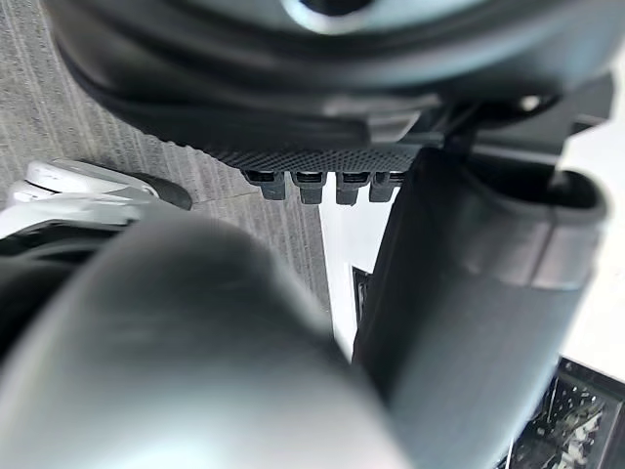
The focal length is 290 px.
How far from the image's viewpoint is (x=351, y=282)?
0.737 meters

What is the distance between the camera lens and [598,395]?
1.115ft

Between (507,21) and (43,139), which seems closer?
(507,21)

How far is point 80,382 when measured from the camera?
5.5 centimetres

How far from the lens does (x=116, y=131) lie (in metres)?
0.505

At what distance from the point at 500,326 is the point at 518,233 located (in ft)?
0.047

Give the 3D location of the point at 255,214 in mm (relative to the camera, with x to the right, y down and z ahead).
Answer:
(-169, -80, 678)

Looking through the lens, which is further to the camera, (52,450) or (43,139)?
(43,139)

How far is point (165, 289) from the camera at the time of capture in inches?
3.41

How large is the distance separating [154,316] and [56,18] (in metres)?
0.062

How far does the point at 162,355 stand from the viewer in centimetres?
6.5

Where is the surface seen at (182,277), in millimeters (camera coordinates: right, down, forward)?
(-48, 10, 96)

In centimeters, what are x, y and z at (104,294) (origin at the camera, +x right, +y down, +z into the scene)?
(-6.1, 1.2, 7.8)

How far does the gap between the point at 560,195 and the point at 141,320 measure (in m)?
0.091

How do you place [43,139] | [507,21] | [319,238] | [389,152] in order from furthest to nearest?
[319,238]
[43,139]
[389,152]
[507,21]

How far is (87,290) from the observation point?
0.078m

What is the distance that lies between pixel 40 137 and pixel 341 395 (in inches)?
25.01

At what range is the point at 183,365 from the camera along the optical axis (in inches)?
2.52

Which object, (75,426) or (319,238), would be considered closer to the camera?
(75,426)

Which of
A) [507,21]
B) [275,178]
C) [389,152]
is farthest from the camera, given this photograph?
[275,178]

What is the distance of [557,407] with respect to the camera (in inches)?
15.22

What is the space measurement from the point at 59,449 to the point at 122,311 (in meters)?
0.034

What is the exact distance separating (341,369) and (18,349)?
7.0 cm
